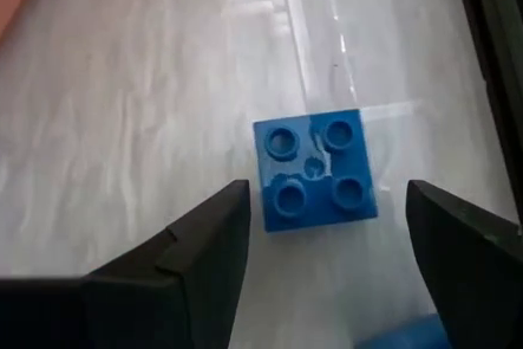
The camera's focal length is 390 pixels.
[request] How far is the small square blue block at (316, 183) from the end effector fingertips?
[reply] About 6 mm straight-line.
